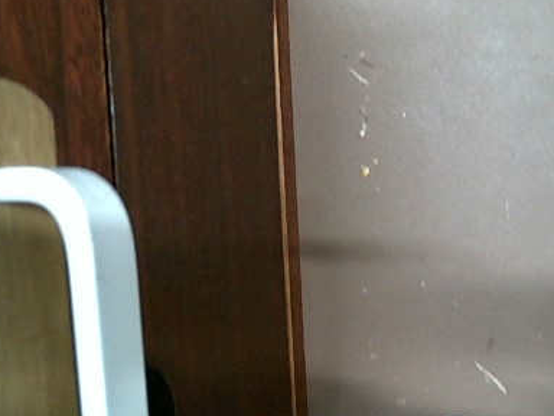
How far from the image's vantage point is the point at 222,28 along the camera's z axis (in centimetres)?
22.1

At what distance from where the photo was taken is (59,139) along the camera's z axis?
0.490 ft

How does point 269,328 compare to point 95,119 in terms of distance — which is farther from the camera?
point 269,328

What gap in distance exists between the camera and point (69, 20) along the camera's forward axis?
15.4cm

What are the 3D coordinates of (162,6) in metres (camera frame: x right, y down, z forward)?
(-0.037, -0.066, 0.189)

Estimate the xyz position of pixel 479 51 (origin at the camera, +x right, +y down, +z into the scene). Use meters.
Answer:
(0.082, -0.063, 0.223)

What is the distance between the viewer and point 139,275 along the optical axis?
178mm

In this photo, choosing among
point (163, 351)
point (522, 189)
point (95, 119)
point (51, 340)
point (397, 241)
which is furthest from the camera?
point (397, 241)

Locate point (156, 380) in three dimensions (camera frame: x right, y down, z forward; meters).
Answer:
(-0.037, 0.054, 0.175)

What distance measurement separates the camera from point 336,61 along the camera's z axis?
0.255 meters

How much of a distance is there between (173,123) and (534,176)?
14.0cm

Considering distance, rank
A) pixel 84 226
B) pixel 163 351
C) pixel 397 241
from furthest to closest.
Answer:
pixel 397 241 > pixel 163 351 > pixel 84 226

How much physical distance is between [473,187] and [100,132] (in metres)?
0.148

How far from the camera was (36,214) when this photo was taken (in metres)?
0.137

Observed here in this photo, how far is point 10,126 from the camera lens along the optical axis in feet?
0.439

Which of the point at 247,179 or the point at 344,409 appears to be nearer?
the point at 247,179

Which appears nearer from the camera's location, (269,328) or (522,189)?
(522,189)

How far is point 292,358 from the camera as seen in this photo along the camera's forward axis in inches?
10.41

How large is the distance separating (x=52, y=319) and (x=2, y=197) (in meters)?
0.033

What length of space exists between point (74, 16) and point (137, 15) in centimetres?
2.7

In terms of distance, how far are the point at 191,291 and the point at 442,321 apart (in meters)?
0.111

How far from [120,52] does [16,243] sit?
6.8 cm

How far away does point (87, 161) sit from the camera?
0.158 meters
